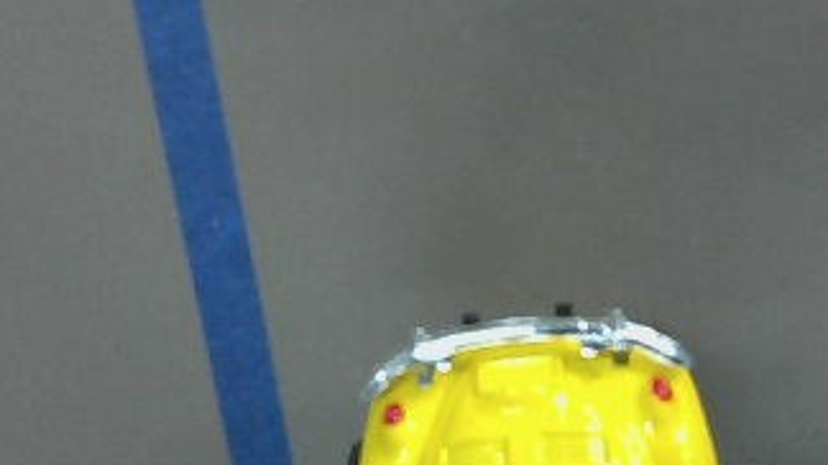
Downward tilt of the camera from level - 73 deg
